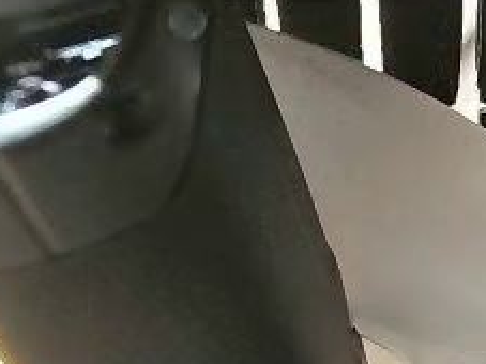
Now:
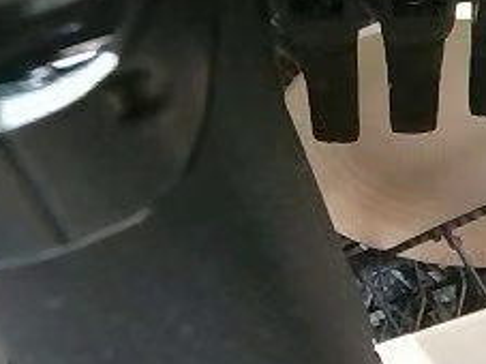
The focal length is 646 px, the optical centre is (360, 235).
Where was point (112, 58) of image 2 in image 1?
moved
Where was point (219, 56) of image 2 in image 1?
on the gripper
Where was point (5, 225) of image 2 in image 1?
on the gripper
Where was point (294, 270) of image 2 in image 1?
on the gripper
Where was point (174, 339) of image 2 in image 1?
on the gripper
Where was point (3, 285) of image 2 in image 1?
on the gripper
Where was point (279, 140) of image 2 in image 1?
on the gripper
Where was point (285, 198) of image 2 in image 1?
on the gripper
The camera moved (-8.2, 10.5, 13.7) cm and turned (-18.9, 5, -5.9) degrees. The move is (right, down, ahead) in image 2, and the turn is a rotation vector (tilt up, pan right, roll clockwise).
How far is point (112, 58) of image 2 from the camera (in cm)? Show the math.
In image 1: it moved, so can't triangulate
Depth: about 4.9 cm
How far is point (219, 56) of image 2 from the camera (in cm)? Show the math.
In image 1: it moves with the camera, so can't triangulate
Depth: about 5.7 cm
